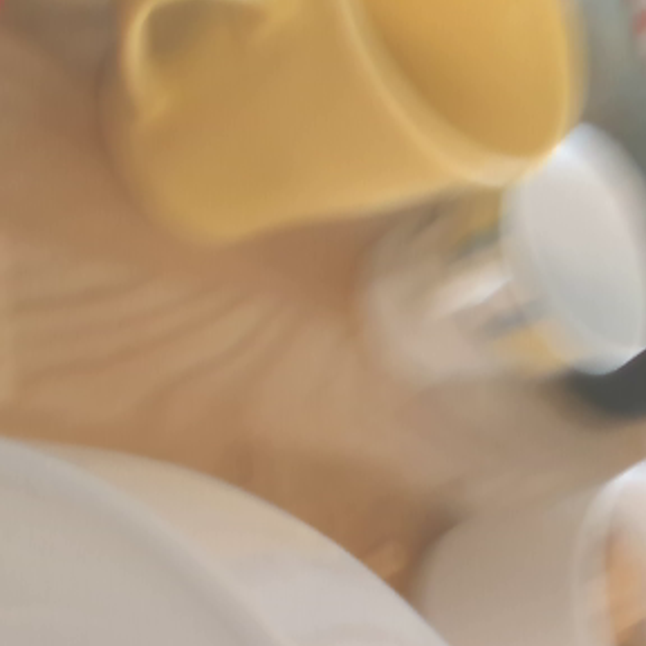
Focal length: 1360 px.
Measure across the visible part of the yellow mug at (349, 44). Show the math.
True size ≈ 14.1 cm
Opposite edges: (103, 94), (569, 1)
Size in the image = √((569 - 103)² + (94 - 1)²) = 475 px
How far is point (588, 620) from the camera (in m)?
0.40
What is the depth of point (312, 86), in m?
0.35
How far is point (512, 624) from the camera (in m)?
0.43
